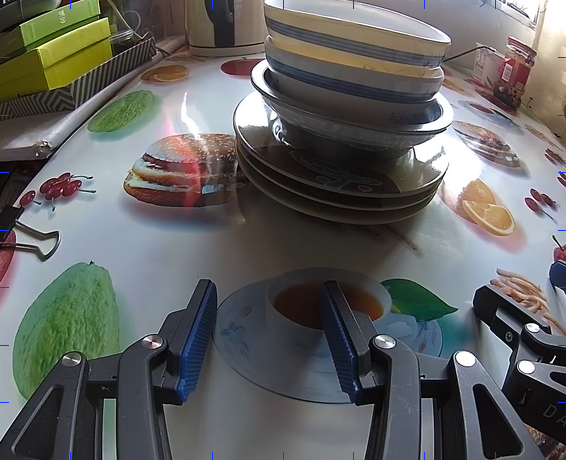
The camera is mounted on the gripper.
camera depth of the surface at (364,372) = 0.07 meters.
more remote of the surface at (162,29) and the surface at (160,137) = The surface at (162,29).
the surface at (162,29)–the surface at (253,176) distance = 0.60 meters.
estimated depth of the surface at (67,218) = 0.15 meters.
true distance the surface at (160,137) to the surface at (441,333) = 0.24 meters.
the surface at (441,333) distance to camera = 0.12 meters.
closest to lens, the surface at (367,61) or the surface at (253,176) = The surface at (367,61).
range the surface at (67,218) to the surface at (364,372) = 0.20 meters.
